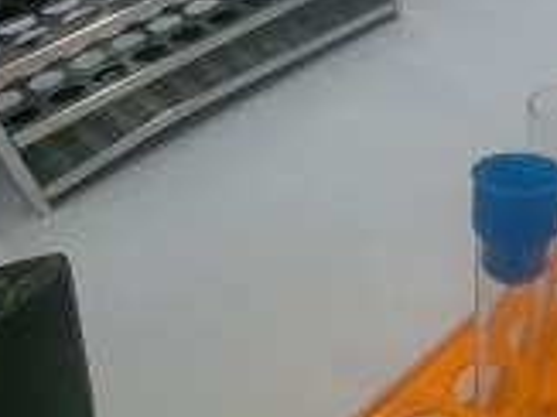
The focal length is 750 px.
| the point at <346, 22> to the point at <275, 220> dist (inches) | 6.3 |
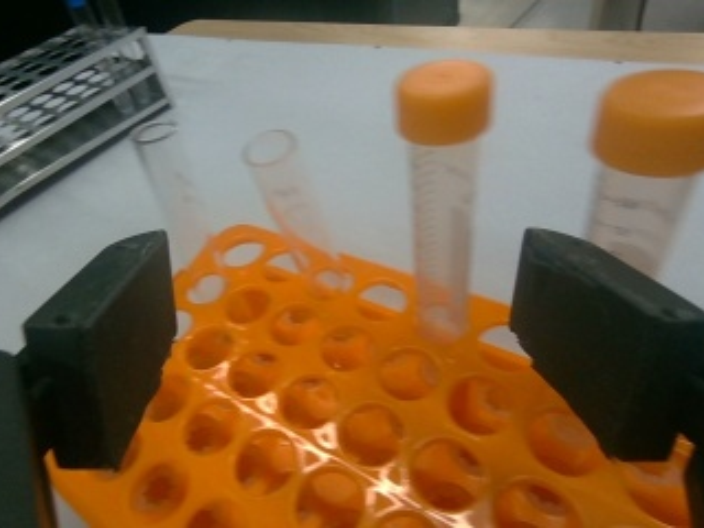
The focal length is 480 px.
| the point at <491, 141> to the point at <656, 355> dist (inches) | 10.4 |
